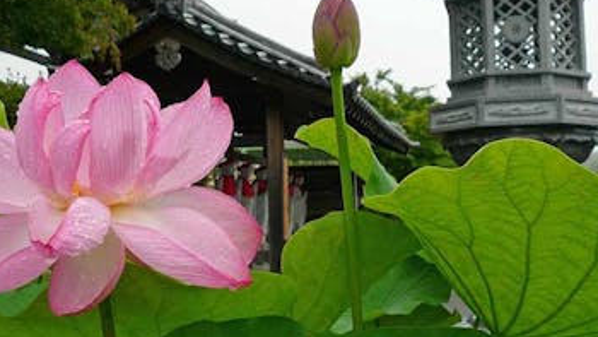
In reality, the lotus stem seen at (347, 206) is 0.9cm wide.
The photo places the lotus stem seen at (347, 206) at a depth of 113.3cm.
